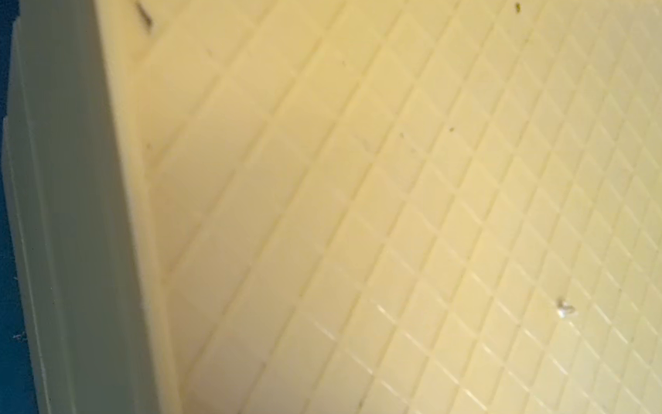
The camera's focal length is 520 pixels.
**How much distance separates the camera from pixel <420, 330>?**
10.0 cm

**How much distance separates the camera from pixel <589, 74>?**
13.6 cm

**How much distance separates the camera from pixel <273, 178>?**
8.6 cm

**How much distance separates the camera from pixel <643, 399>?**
13.6 cm

